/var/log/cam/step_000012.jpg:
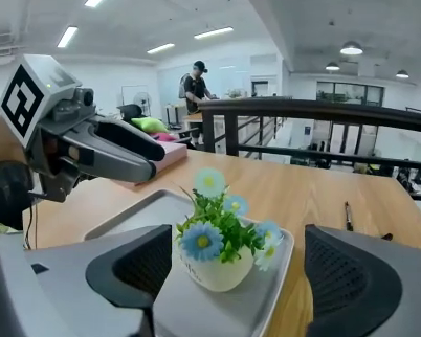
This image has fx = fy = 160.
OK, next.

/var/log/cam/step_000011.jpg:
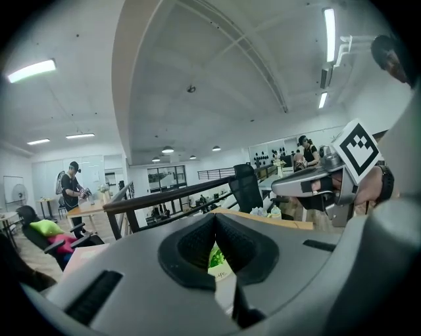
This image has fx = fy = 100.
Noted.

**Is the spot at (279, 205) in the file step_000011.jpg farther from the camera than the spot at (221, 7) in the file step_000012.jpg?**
No

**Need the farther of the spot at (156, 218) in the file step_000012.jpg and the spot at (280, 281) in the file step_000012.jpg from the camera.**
The spot at (156, 218) in the file step_000012.jpg

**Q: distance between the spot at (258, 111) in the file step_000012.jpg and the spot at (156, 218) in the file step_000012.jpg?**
~57.9 cm

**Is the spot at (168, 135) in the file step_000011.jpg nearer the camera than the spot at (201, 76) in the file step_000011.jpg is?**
No

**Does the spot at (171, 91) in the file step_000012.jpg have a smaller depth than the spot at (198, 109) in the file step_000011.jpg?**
No

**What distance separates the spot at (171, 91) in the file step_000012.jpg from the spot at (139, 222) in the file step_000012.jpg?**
~655.7 cm

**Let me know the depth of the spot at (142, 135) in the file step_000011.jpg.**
~466.8 cm

